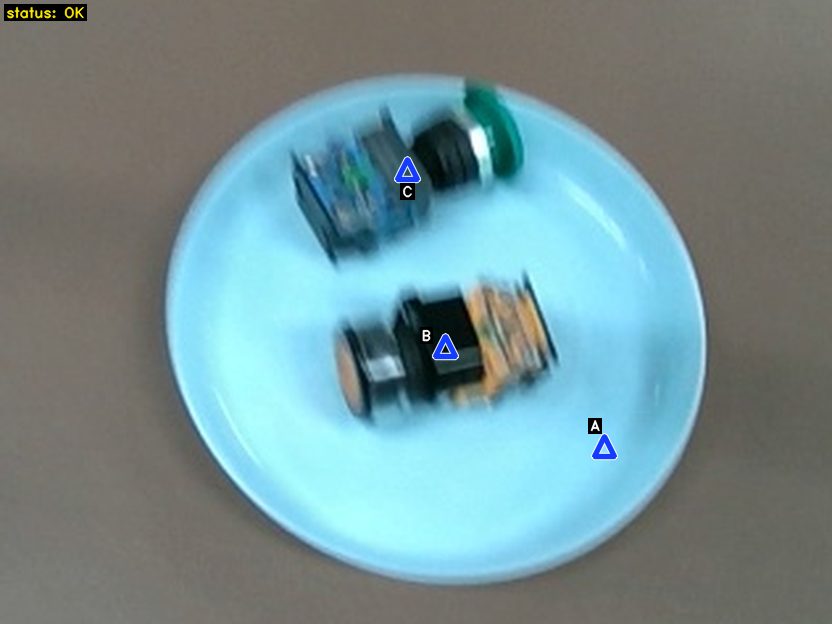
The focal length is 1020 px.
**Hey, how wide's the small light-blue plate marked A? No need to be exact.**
about 7 inches

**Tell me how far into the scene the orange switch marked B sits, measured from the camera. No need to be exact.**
about 13 inches

